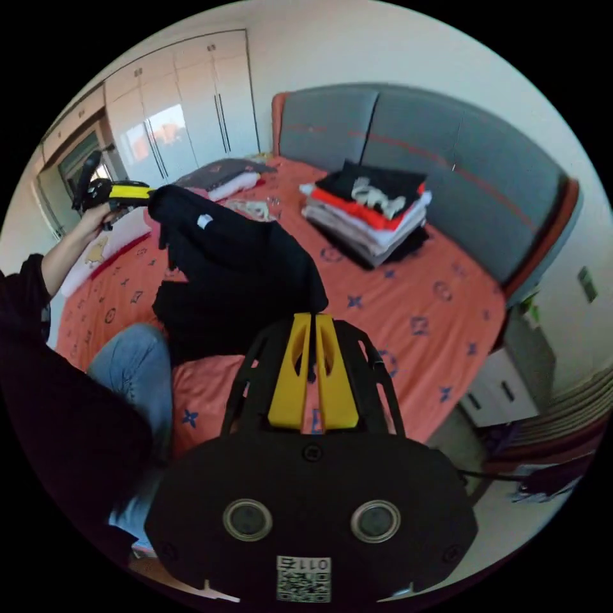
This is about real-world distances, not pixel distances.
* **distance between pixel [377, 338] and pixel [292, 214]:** 60.1 cm
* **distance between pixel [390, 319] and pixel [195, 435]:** 57.6 cm
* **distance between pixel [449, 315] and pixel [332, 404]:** 57.6 cm
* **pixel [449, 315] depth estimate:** 45.1 cm
